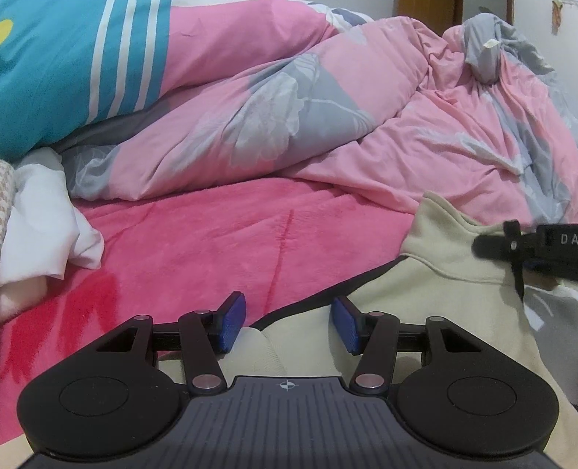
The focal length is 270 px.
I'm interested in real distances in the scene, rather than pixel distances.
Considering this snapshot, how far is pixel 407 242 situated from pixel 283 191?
0.123 metres

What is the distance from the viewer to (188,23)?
203 millimetres

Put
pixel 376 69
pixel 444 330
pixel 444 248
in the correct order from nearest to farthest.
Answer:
pixel 444 330, pixel 444 248, pixel 376 69

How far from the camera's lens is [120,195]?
0.207m

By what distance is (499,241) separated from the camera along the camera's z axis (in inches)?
6.15

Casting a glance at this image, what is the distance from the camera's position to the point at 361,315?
10.2cm

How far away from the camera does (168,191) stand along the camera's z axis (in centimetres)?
22.1

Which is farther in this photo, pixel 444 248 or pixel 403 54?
pixel 403 54

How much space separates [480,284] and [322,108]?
22.7cm

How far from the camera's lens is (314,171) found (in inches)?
10.84

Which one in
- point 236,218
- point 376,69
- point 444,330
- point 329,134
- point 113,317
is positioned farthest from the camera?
point 376,69

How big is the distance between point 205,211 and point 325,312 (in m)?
0.132

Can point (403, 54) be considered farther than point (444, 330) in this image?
Yes

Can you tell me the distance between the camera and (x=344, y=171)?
267mm

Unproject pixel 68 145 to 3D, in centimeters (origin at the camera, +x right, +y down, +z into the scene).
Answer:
(-22.0, -9.0, 19.8)

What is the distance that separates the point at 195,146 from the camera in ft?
0.711

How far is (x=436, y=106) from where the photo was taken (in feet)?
1.155

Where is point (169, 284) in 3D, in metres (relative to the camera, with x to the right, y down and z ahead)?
(-0.070, 0.029, 0.149)

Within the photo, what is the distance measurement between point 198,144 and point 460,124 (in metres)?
0.351

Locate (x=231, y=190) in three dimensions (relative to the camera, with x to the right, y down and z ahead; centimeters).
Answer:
(-5.1, -4.0, 24.1)

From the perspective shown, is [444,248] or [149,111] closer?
[444,248]

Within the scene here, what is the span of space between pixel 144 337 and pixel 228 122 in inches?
7.95

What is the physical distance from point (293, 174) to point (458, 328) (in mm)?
229
